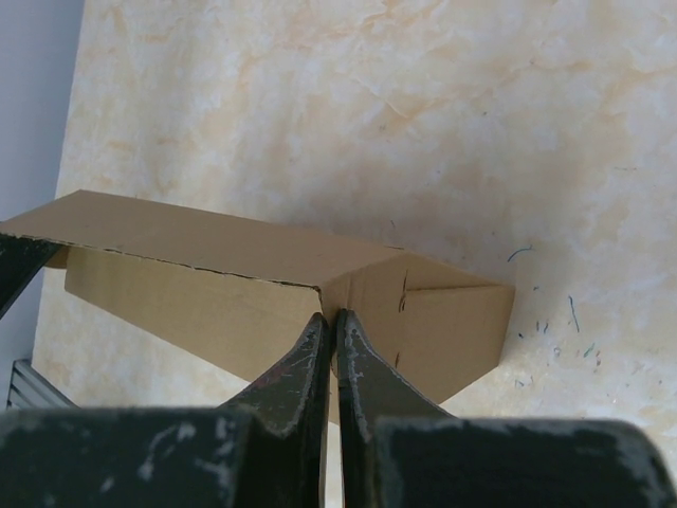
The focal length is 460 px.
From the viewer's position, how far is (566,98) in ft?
1.021

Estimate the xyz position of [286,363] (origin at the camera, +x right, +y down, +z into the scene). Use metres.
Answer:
(-0.011, 0.024, 0.099)

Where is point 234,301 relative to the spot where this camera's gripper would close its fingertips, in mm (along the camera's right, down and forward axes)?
(-47, 0, 65)

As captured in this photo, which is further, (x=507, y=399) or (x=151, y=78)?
(x=151, y=78)

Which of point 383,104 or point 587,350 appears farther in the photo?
point 383,104

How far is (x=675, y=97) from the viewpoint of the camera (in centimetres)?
27.7

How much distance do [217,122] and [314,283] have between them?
0.418 meters

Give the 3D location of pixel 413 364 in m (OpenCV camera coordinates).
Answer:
(0.033, 0.049, 0.201)

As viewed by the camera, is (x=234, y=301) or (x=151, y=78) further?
(x=151, y=78)

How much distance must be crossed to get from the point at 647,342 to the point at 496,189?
0.460 feet

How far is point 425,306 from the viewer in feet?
0.653

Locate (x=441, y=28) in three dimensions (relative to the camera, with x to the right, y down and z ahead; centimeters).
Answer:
(8.3, -18.1, 36.4)

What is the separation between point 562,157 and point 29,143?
2.438ft

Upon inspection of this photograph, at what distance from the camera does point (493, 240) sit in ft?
1.104

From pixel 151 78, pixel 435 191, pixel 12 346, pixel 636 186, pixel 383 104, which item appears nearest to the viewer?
pixel 636 186

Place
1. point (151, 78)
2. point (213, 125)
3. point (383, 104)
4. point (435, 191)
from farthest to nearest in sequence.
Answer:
point (151, 78)
point (213, 125)
point (383, 104)
point (435, 191)

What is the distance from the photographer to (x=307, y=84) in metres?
0.438

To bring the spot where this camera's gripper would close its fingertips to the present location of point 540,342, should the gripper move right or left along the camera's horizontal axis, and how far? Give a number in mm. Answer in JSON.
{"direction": "right", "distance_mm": 143}

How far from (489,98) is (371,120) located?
101 millimetres

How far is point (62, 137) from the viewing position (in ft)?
2.399

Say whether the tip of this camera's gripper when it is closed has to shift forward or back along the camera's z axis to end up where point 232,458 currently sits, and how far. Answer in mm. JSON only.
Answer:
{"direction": "back", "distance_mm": 117}

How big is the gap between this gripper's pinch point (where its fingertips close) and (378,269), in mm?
25

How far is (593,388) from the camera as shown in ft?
0.974

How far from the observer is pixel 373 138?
396 millimetres

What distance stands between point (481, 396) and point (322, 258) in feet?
0.769

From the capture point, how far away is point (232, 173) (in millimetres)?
492

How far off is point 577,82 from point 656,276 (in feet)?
0.458
